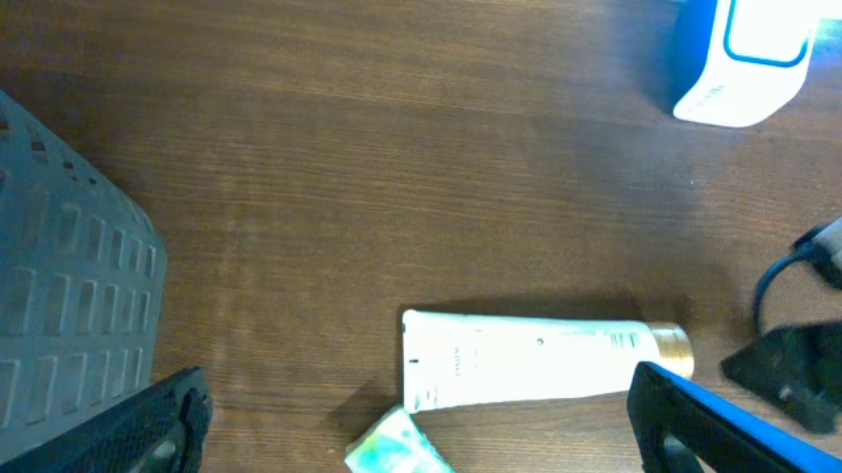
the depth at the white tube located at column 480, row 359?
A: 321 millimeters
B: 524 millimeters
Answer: A: 321 millimeters
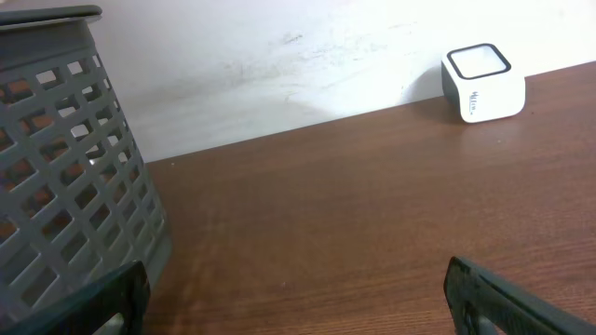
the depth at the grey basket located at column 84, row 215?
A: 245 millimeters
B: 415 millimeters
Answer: A: 245 millimeters
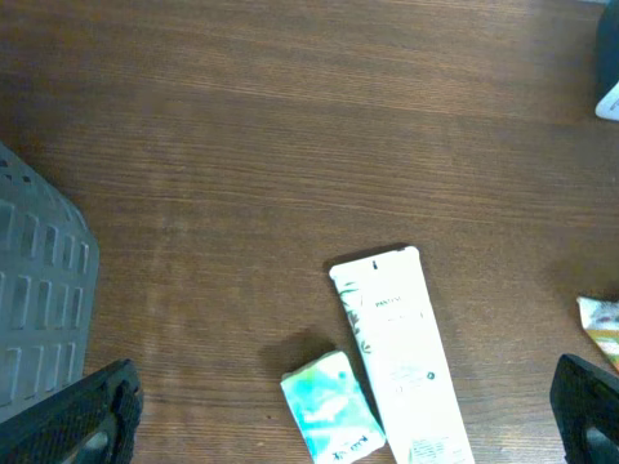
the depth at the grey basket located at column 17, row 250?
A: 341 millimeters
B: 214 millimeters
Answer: B: 214 millimeters
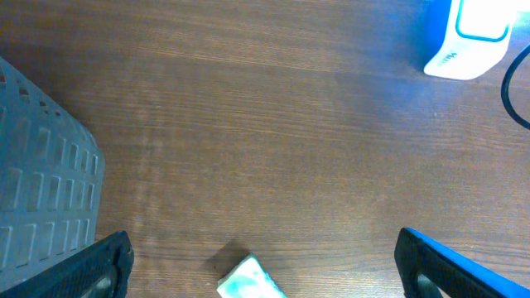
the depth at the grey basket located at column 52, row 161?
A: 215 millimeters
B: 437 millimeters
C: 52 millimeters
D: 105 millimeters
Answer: A: 215 millimeters
